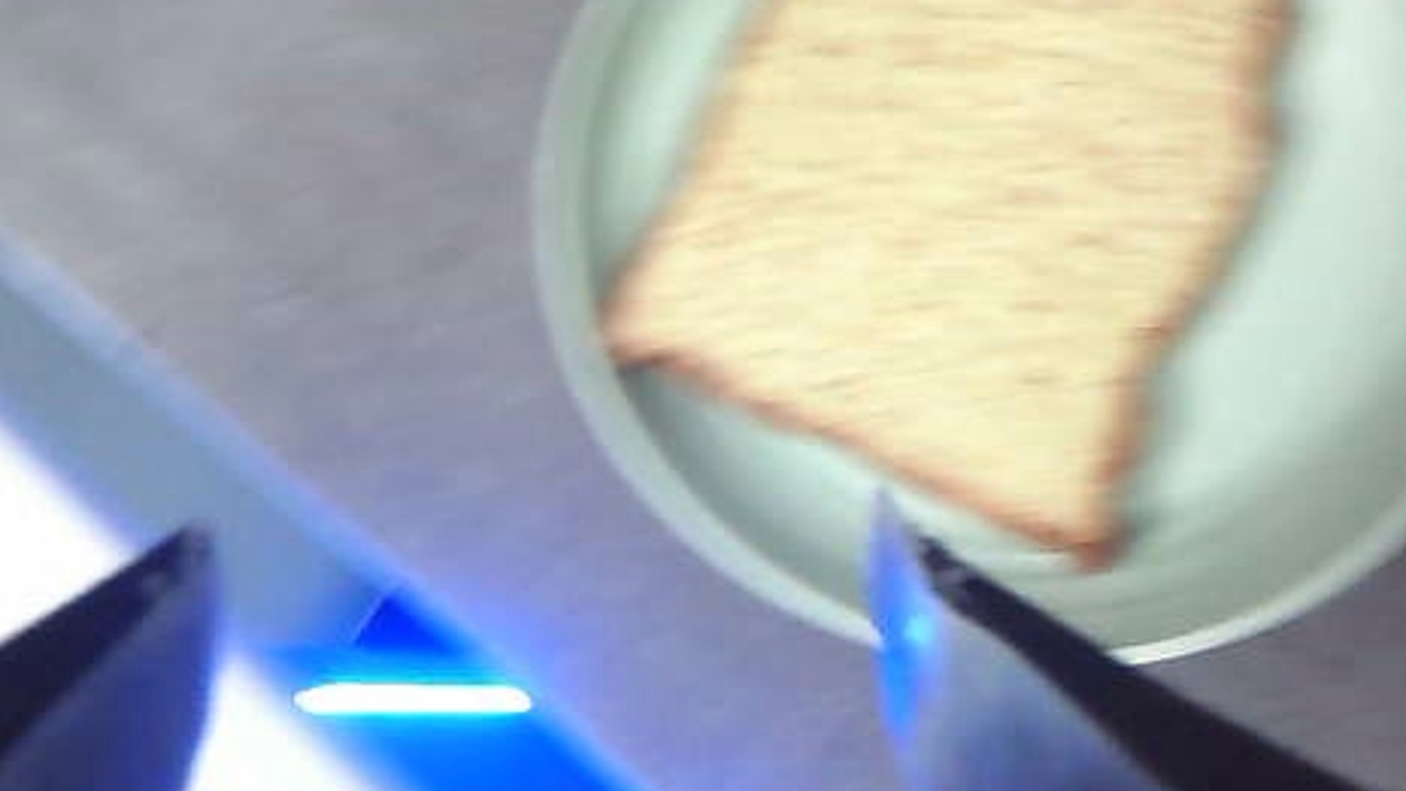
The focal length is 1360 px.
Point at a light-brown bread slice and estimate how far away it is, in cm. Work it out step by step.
Pixel: (971, 180)
Edge pixels: (733, 55), (1220, 265)
Size in pixels = sqrt((1220 - 733)**2 + (265 - 55)**2) = 530 px
Real size ~ 11.2 cm
Depth = focal length * real size / size in pixels = 1360 * 11.2 / 530 = 28.7 cm
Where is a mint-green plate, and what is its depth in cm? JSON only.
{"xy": [1328, 398], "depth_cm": 27.9}
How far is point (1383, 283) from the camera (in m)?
0.277
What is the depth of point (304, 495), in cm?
36.8
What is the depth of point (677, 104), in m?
0.339
